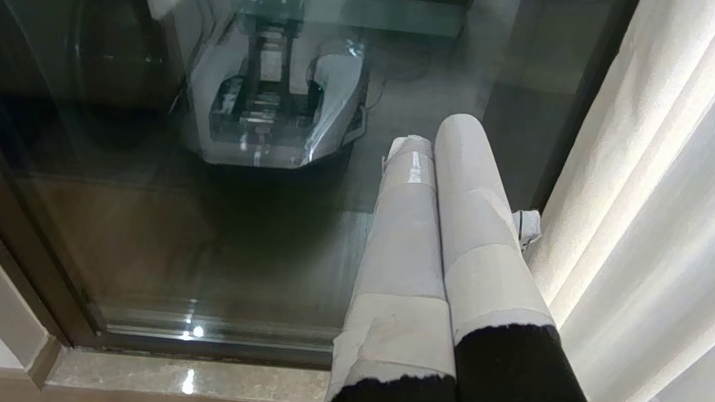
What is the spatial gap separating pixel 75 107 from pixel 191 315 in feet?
1.706

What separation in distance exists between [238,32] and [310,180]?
250mm

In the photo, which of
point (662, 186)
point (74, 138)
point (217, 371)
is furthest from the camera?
point (217, 371)

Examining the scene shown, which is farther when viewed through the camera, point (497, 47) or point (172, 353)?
point (172, 353)

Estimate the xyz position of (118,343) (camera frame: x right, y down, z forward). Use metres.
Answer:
(-0.499, 0.297, 1.127)

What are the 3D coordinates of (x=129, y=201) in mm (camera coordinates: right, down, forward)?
(-368, 1, 863)

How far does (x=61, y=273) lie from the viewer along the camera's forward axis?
38.60 inches

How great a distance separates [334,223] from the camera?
33.66 inches

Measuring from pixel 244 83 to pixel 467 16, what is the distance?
296 mm

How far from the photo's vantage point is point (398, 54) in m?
0.614

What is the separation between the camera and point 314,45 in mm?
618

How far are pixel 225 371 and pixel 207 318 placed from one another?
125 mm

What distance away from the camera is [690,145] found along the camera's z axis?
19.27 inches

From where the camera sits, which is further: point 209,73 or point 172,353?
point 172,353

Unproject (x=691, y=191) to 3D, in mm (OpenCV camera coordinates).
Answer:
(356, -10, 529)

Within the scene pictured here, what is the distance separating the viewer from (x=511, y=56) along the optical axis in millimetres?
590

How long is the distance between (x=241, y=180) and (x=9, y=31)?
34.2cm

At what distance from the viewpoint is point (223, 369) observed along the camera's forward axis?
3.694 feet

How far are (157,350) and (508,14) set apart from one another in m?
0.975

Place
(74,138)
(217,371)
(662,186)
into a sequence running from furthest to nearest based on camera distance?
(217,371) > (74,138) > (662,186)

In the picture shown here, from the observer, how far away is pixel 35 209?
891 mm

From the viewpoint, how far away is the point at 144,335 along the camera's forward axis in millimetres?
1121

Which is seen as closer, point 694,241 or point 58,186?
point 694,241
